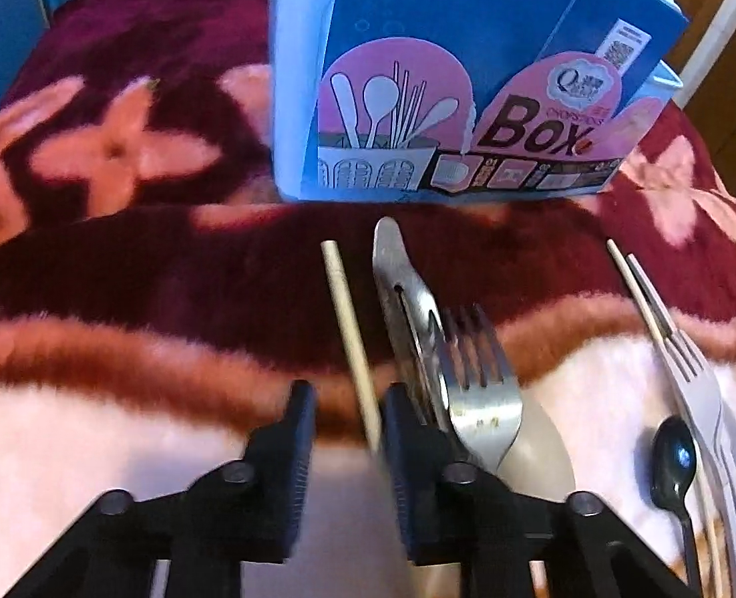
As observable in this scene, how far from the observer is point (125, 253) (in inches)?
5.34

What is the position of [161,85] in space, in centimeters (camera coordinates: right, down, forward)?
(-11.2, -11.6, 18.3)

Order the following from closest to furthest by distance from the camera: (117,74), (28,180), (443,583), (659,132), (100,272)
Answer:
1. (443,583)
2. (100,272)
3. (28,180)
4. (117,74)
5. (659,132)

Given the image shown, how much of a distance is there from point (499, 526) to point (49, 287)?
0.16 m

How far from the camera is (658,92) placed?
0.13 metres

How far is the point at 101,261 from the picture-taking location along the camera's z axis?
0.13 meters

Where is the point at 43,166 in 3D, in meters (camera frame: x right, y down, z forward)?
(-0.164, -0.066, 0.154)

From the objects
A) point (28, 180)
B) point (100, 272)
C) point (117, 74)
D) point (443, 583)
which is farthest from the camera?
point (117, 74)

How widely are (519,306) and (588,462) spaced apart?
6.6cm

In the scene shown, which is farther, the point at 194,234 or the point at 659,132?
the point at 659,132

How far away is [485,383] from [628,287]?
0.337 ft

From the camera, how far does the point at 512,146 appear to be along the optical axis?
14.4 cm

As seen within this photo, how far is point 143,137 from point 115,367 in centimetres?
11.7

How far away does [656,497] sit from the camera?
0.12 meters

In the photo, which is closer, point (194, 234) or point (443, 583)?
point (443, 583)

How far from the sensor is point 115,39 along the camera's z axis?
20.3cm

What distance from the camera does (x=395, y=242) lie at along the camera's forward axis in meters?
0.15

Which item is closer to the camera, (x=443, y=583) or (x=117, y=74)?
(x=443, y=583)

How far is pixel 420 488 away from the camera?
7.8 centimetres

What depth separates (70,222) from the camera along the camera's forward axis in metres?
0.15

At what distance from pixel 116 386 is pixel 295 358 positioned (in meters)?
0.06

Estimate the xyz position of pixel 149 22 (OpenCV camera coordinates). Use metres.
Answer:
(-0.156, -0.199, 0.217)

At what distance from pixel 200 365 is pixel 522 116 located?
137mm
